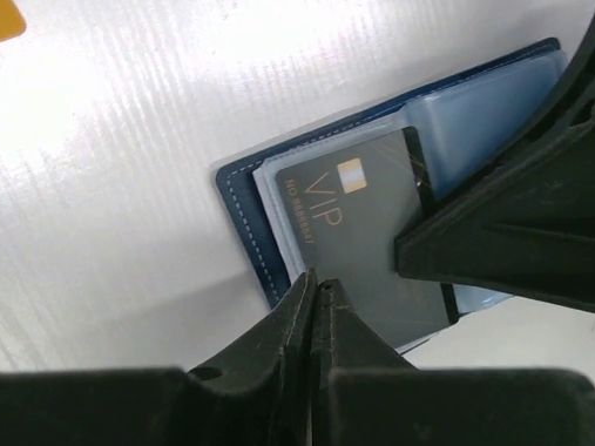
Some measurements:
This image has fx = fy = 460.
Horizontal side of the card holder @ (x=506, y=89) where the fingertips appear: left
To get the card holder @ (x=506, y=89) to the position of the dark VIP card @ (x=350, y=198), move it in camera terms 6 centimeters left, 4 centimeters down and 1 centimeter back.
